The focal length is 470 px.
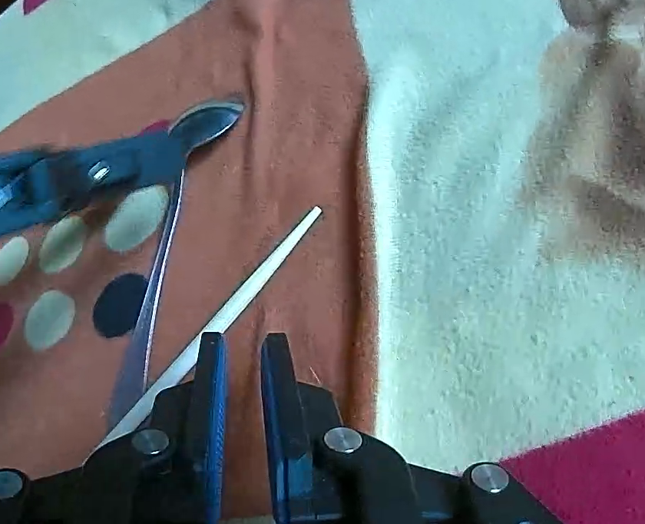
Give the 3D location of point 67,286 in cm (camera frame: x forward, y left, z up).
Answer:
(20.5, 12.2, -1.3)

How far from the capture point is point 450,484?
3.09 inches

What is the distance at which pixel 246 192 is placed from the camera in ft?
0.598

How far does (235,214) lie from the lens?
180 mm

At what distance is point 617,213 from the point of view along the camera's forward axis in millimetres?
122

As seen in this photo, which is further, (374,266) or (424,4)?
(424,4)

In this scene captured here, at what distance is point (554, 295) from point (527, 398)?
29 mm

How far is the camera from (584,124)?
5.30 inches

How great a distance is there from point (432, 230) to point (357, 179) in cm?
3.4

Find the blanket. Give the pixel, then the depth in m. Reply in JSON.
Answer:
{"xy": [499, 222], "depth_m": 0.137}

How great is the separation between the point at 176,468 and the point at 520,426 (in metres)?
0.089

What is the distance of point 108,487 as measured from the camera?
0.211 feet

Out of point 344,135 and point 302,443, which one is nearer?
point 302,443

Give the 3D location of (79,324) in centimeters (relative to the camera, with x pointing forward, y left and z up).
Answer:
(19.3, 10.8, -3.0)

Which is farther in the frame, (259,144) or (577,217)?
(259,144)

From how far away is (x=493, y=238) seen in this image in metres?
0.137

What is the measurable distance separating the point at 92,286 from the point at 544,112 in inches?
7.83

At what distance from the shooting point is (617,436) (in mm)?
103

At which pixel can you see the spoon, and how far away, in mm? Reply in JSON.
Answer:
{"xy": [165, 245], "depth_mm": 189}
